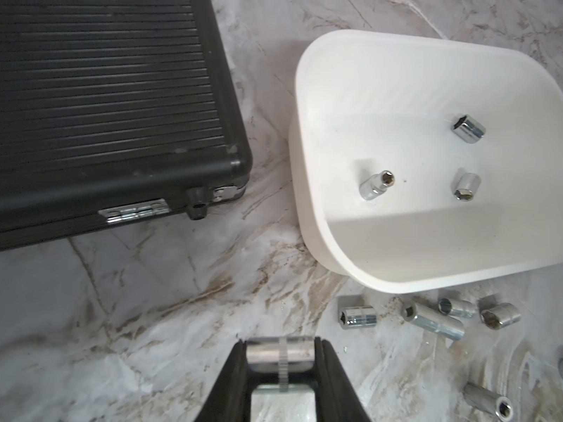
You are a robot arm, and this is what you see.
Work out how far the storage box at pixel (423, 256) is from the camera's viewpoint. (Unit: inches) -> The camera sees the storage box at pixel (423, 256) at a depth of 8.2 inches.
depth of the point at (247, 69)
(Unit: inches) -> Measured from the camera, the point at (247, 69) is 8.6 inches away.
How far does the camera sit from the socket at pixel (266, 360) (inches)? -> The socket at pixel (266, 360) sits 3.3 inches from the camera.
